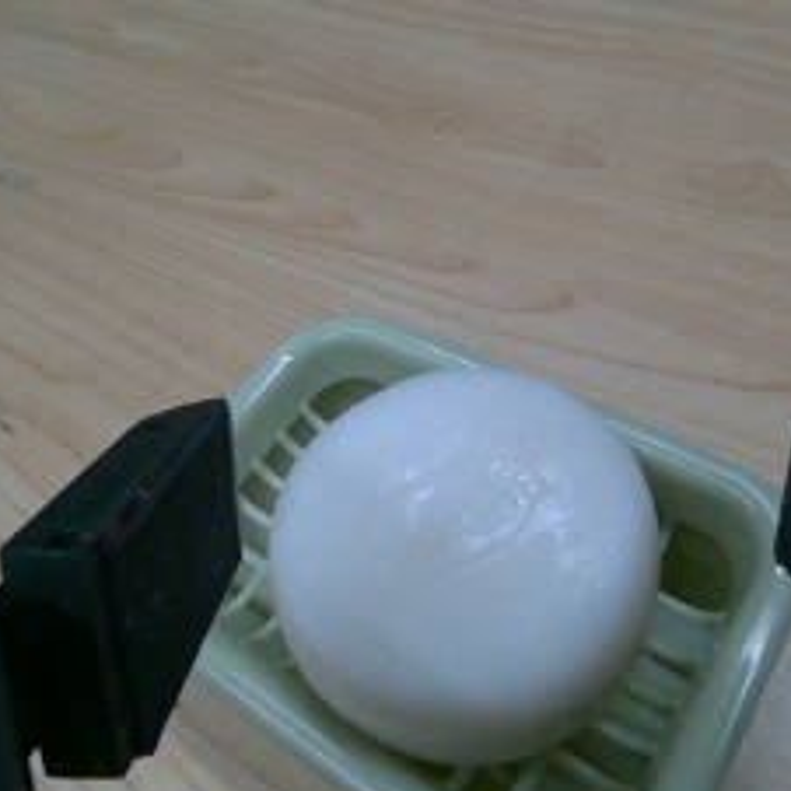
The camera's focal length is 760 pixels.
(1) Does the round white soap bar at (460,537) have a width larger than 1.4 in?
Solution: Yes.
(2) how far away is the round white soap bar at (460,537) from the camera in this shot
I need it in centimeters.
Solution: Around 11.9 cm.
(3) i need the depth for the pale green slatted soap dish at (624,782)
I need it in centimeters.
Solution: Around 12.7 cm.
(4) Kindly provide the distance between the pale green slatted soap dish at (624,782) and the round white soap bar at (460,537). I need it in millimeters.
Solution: Around 51 mm.
